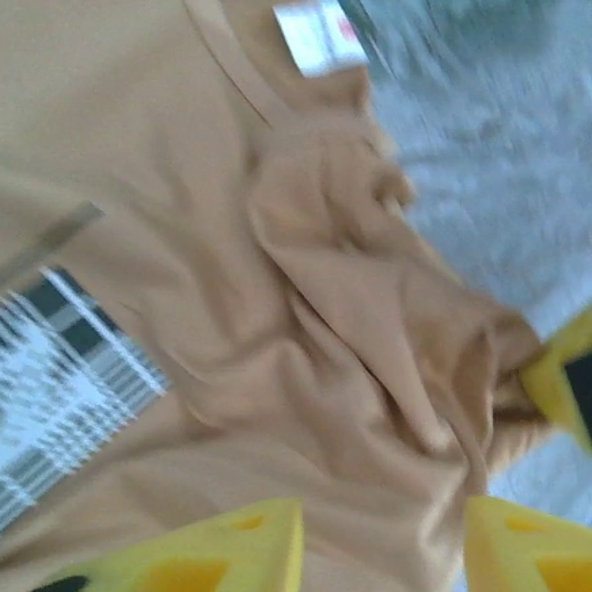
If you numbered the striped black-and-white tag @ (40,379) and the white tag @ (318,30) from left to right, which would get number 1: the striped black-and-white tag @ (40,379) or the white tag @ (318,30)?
the striped black-and-white tag
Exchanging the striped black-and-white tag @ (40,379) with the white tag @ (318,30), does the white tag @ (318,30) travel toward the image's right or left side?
left
